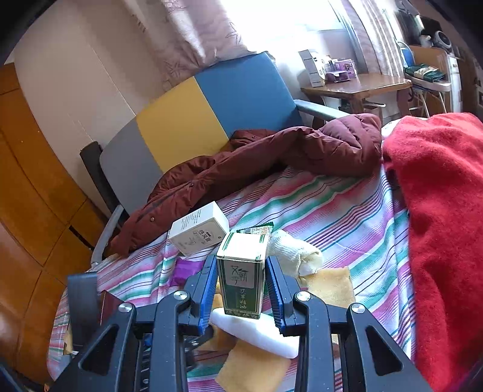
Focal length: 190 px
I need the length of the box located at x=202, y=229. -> ~10.4cm
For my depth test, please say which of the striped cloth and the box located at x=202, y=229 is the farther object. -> The box
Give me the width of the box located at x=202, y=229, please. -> ~6.7cm
